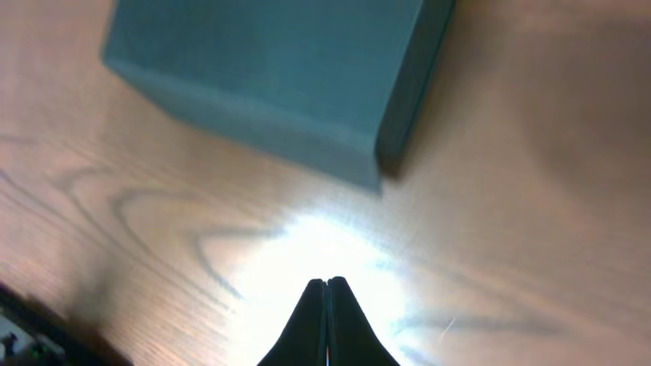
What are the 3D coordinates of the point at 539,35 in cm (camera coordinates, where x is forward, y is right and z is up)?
(20.3, 13.5, 9.1)

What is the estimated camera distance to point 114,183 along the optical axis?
1.155ft

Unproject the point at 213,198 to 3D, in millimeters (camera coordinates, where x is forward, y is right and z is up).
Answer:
(301, -100, -16)

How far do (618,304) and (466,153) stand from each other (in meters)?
0.12

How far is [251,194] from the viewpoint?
285 millimetres

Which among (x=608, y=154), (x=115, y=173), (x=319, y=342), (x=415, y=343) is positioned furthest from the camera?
(x=115, y=173)

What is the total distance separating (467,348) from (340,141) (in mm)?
167

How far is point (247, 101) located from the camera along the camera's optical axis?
0.19m

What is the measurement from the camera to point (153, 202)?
330 millimetres

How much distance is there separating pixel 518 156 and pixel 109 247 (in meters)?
0.40

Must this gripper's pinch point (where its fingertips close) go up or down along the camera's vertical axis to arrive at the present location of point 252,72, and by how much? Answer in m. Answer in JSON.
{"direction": "up", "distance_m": 0.096}

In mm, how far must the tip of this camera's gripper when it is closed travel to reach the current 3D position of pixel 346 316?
25

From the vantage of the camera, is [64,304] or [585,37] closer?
[585,37]

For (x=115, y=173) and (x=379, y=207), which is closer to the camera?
(x=379, y=207)

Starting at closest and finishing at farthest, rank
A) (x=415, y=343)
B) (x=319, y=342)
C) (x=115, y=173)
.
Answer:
(x=319, y=342) < (x=415, y=343) < (x=115, y=173)

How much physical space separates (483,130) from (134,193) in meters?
0.33

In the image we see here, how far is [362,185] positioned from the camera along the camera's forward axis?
0.25 meters

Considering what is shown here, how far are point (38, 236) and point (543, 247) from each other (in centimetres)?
53.2

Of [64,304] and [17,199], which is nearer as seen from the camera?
[64,304]

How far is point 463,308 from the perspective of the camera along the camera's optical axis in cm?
22.1

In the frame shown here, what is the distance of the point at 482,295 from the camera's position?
0.22 m

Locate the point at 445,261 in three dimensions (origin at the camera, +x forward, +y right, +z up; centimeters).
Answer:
(22.5, 8.4, -5.5)

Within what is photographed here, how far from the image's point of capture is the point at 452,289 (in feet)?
0.73

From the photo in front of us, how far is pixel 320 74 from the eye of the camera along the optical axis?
168 millimetres

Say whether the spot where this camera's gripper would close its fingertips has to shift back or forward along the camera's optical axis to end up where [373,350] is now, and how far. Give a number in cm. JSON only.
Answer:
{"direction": "back", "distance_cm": 3.6}

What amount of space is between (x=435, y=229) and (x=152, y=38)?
0.751 ft

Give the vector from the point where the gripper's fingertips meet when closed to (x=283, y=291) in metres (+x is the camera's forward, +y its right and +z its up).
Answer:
(0.179, -0.032, -0.056)
